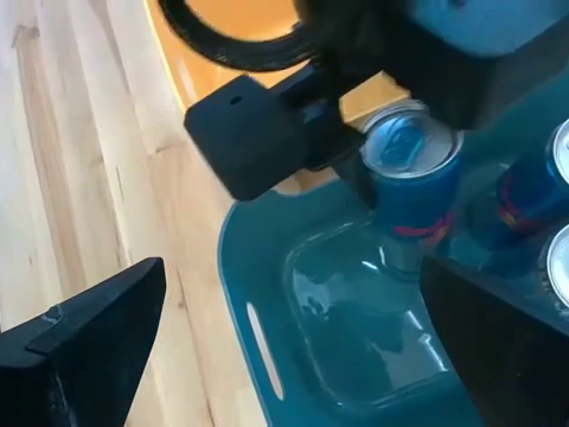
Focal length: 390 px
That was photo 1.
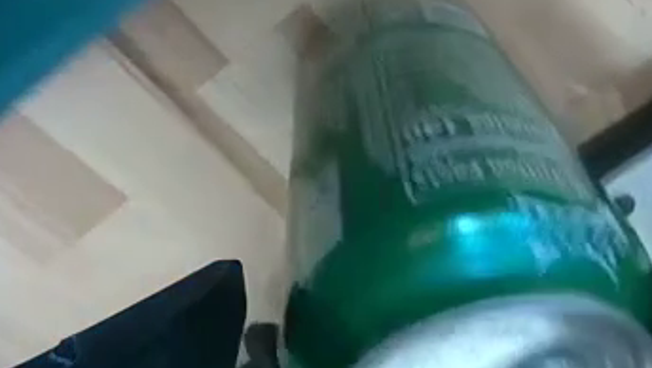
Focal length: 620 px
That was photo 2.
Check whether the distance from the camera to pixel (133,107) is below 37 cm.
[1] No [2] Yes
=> [2]
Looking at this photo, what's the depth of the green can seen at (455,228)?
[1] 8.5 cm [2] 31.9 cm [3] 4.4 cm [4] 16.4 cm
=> [1]
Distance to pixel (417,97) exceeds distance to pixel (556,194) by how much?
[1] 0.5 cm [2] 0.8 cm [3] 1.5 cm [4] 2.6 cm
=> [4]
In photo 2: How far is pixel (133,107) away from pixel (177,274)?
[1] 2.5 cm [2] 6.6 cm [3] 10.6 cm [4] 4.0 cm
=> [2]
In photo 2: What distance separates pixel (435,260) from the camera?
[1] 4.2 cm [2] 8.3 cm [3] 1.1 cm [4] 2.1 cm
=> [2]
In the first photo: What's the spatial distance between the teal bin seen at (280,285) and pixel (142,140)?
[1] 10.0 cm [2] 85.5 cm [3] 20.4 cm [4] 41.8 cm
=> [3]
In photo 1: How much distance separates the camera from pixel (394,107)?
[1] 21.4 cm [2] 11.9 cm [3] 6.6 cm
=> [1]
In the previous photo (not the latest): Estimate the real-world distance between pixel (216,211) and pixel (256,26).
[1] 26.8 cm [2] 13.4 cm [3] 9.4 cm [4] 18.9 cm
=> [4]
